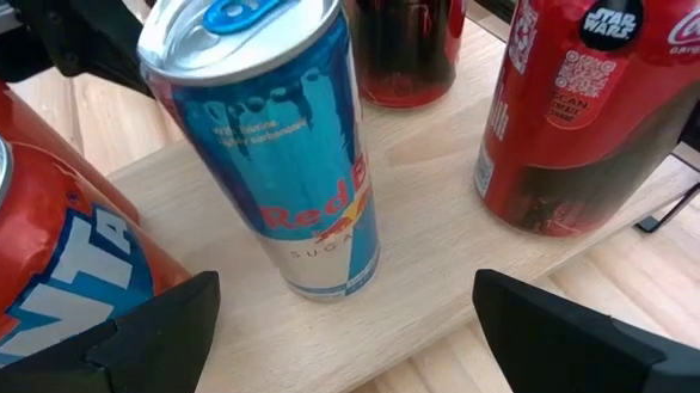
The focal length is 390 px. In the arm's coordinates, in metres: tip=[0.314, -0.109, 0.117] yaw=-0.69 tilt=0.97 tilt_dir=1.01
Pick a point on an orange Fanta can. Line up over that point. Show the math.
Orange Fanta can: pixel (18, 250)
Spot straight below the gripper: (372, 360)
Error right in the image ~ -0.077 m
Error up in the image ~ 0.000 m
Image right, in the arm's axes = (cos(yaw), sin(yaw)) = (cos(-0.69), sin(-0.69)) = (0.771, -0.637)
Image up, in the arm's axes = (-sin(yaw), cos(yaw)) = (0.637, 0.771)
Move = error right * image right + error up * image up = -0.077 * (0.771, -0.637) + 0.000 * (0.637, 0.771) = (-0.059, 0.049) m
Target = tip + move = (0.314, -0.109) + (-0.059, 0.049) = (0.255, -0.060) m
Length of the move = sqrt((-0.059)**2 + 0.049**2) = 0.077 m
Lined up before the move (within 0.02 m)? 0.077 >= 0.02, so no
